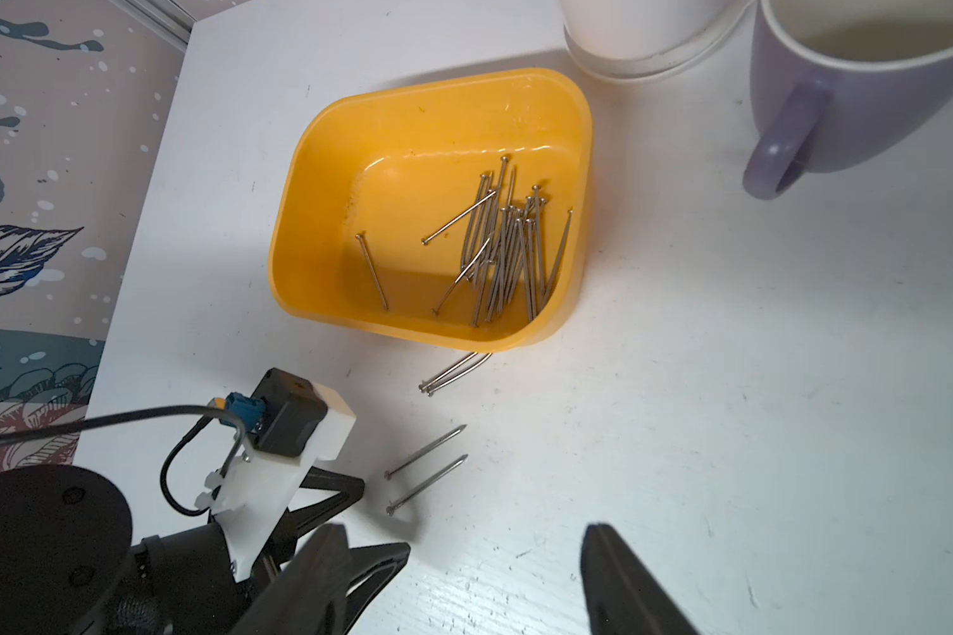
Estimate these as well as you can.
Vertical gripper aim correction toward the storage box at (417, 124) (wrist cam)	up
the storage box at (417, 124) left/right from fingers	4 centimeters left
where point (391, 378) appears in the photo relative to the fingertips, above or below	above
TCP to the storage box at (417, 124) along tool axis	29 centimeters
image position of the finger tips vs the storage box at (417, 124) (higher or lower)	lower
